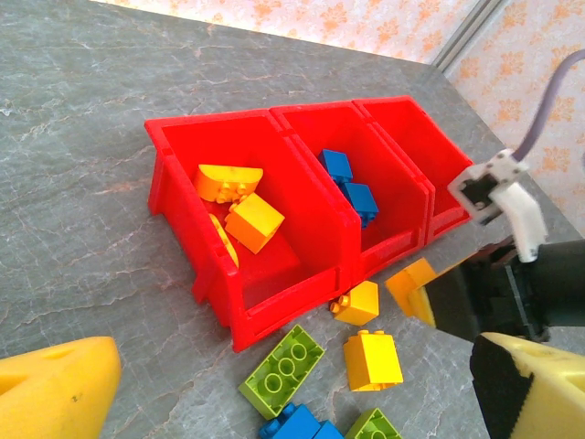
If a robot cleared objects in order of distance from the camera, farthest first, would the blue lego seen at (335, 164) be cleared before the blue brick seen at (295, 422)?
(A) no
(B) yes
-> B
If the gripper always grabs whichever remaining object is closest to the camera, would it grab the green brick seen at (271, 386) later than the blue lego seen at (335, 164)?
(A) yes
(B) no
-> B
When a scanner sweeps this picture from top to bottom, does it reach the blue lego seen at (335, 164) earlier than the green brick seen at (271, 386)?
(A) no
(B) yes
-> B
